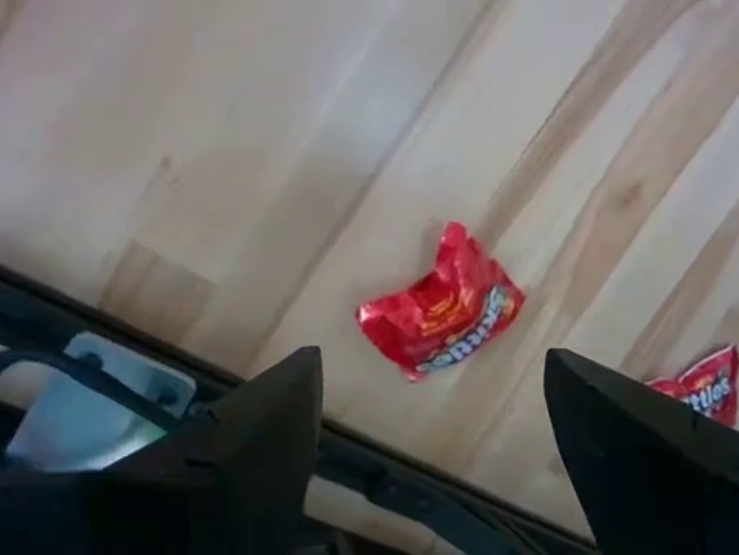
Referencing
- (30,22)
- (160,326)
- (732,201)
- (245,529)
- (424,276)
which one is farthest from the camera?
(732,201)

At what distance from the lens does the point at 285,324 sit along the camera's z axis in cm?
23.6

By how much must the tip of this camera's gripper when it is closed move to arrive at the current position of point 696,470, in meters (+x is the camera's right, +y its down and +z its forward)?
(0.026, 0.004, -0.049)

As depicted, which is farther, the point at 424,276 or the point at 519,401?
the point at 519,401

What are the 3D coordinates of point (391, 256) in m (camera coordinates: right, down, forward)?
(0.011, -0.010, 0.239)

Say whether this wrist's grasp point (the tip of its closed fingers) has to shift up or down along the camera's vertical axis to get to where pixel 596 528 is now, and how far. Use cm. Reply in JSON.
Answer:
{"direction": "down", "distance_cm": 2.3}

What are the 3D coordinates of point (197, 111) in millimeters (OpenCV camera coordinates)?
(-69, -67, 204)

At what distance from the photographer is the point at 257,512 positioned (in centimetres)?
6.9

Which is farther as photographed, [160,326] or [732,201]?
[732,201]

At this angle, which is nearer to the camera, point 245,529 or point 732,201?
point 245,529

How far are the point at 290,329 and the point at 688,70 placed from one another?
241 mm

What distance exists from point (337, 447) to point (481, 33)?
0.20 metres

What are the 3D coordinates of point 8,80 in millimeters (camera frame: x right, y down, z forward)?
(-132, -72, 187)

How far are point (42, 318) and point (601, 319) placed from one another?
27.0 centimetres

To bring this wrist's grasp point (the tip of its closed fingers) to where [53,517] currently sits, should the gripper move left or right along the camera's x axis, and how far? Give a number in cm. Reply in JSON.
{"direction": "left", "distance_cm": 3.8}

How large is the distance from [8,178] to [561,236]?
247mm

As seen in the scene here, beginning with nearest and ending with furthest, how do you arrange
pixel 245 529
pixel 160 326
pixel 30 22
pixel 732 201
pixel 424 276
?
pixel 245 529
pixel 30 22
pixel 160 326
pixel 424 276
pixel 732 201

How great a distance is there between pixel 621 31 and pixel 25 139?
26.4 centimetres

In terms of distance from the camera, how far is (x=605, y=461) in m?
0.08

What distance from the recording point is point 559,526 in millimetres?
314

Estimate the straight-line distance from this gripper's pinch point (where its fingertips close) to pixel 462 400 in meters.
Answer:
0.17

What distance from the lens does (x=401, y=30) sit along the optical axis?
21.3 cm

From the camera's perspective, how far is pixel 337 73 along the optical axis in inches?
8.34

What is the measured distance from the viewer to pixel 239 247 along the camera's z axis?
222 mm

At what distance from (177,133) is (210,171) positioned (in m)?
0.02

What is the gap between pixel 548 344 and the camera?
27.4 cm

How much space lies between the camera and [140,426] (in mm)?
205
